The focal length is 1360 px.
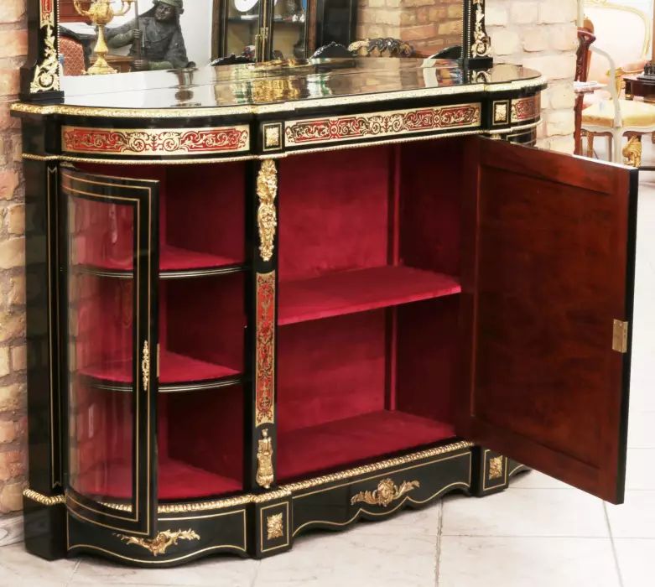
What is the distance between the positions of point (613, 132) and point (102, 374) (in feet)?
20.7

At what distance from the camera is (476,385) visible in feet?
13.4

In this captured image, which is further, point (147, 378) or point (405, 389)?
point (405, 389)

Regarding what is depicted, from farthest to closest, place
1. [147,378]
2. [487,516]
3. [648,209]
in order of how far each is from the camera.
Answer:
[648,209] → [487,516] → [147,378]

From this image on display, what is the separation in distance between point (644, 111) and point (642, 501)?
18.1 feet

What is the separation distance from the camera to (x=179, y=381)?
3.59 m

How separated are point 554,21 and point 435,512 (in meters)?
1.94

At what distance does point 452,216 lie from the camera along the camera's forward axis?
4160mm

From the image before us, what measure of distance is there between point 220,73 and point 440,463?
137 cm

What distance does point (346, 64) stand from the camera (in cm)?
445

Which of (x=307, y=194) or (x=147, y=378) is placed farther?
(x=307, y=194)

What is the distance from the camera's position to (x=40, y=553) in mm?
3734

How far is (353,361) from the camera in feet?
14.4

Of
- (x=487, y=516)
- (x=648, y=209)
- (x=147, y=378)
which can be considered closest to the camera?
(x=147, y=378)

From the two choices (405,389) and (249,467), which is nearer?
(249,467)

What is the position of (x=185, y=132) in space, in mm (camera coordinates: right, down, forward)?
(-348, -397, 3340)

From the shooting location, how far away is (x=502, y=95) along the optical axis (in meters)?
3.96

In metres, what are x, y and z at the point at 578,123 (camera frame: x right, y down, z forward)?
(1.65, -1.12, 8.95)

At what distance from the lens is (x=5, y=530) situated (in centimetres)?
381

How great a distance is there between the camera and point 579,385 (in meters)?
3.63

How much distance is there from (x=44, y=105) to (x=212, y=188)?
515 mm

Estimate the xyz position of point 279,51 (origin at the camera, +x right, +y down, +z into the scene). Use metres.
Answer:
(-0.16, -0.79, 4.46)

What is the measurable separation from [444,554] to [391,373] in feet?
2.73
